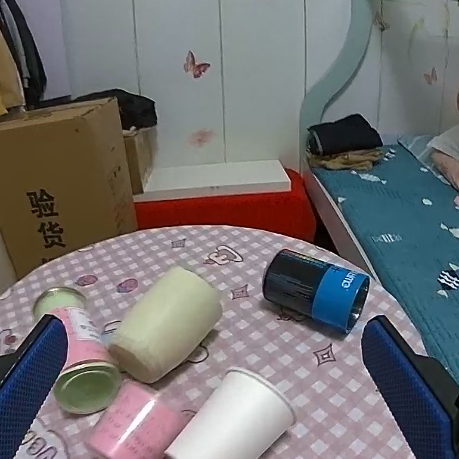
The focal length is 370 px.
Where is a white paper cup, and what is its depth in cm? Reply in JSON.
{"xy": [241, 421], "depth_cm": 23.6}
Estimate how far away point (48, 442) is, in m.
0.27
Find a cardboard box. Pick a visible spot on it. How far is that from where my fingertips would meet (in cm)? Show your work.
Where the fingertips would meet: at (215, 316), depth ~ 12.9 cm
Cardboard box: at (138, 140), depth ~ 152.1 cm
Ahead = object depth - fingertip depth = 152.1 - 12.9 = 139.2 cm
Right of the fingertips ~ -31.3 cm
Down from the fingertips ~ -35.1 cm
Straight-line distance = sqrt(ahead**2 + right**2 + down**2) = sqrt(139.2**2 + (-31.3)**2 + (-35.1)**2) = 146.9 cm
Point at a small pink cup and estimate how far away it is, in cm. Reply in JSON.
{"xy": [138, 426], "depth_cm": 24.1}
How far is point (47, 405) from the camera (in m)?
0.31
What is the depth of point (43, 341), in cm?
9.5
